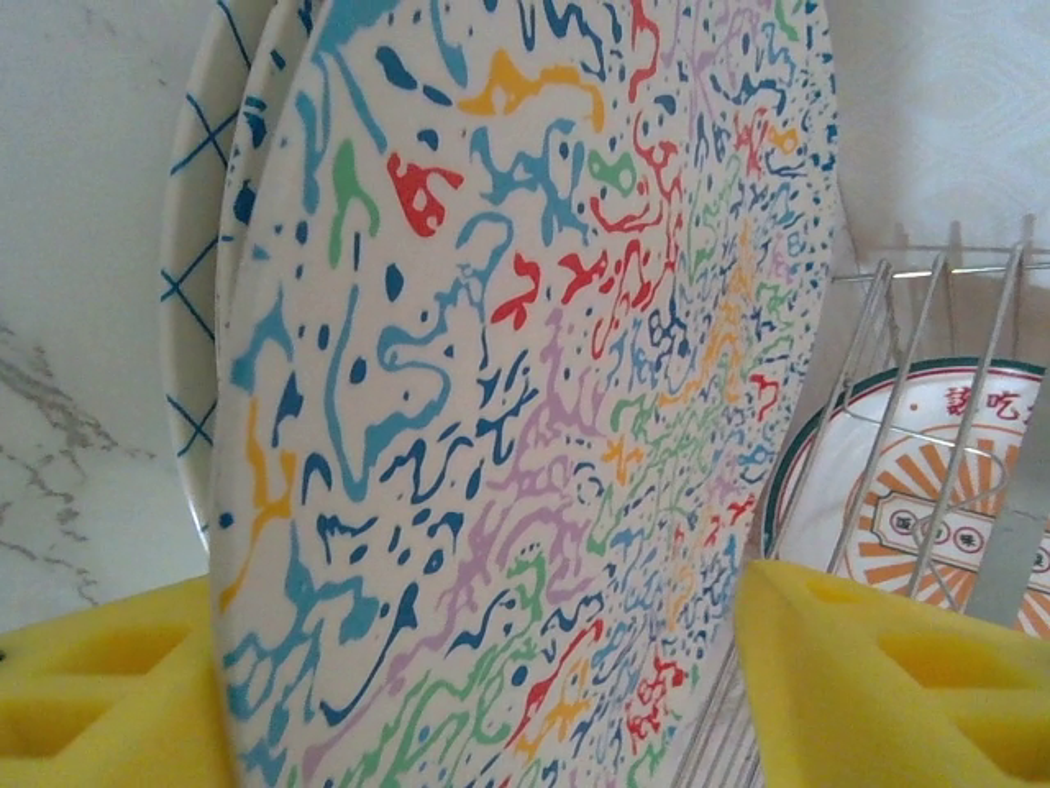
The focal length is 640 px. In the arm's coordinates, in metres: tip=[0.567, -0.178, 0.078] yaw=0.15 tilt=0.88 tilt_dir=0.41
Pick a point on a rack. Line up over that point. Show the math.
Rack: pixel (898, 296)
Spot straight below the gripper: (460, 554)
Offset right in the image ≈ 0.299 m
Offset up in the image ≈ 0.003 m
Image right, in the arm's axes = (cos(yaw), sin(yaw)) = (cos(0.15), sin(0.15)) = (0.989, 0.149)
Image up, in the arm's axes = (-sin(yaw), cos(yaw)) = (-0.149, 0.989)
Move = offset right · image right + offset up · image up = 0.299 · (0.989, 0.149) + 0.003 · (-0.149, 0.989) = (0.295, 0.048) m
Target = tip + move = (0.567, -0.178) + (0.295, 0.048) = (0.862, -0.130) m
Length of the move = √(0.295² + 0.048²) = 0.299 m
Lined up before the move (within 0.02 m)? 0.299 ≥ 0.02, so no
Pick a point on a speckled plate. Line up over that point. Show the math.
Speckled plate: pixel (534, 271)
Spot straight below the gripper: (460, 554)
Offset right in the image ≈ 0.022 m
Offset up in the image ≈ 0.043 m
Image right, in the arm's axes = (cos(yaw), sin(yaw)) = (cos(0.15), sin(0.15)) = (0.989, 0.149)
Image up, in the arm's axes = (-sin(yaw), cos(yaw)) = (-0.149, 0.989)
Move = offset right · image right + offset up · image up = 0.022 · (0.989, 0.149) + 0.043 · (-0.149, 0.989) = (0.015, 0.046) m
Target = tip + move = (0.567, -0.178) + (0.015, 0.046) = (0.582, -0.132) m
Length of the move = √(0.015² + 0.046²) = 0.048 m
Lined up before the move (within 0.02 m)? 0.048 ≥ 0.02, so no
